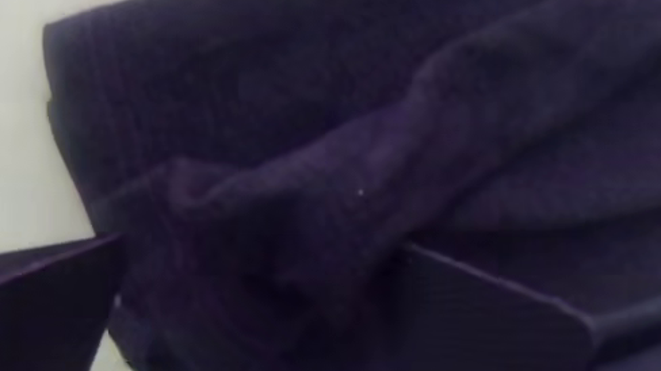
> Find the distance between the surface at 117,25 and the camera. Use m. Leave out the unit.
0.128
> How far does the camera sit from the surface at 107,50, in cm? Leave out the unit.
12.8
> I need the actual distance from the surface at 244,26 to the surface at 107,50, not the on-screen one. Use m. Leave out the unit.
0.044
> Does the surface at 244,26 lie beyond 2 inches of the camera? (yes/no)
Yes.
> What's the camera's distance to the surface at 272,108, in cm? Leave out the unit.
13.6
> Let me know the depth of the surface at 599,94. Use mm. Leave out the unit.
147
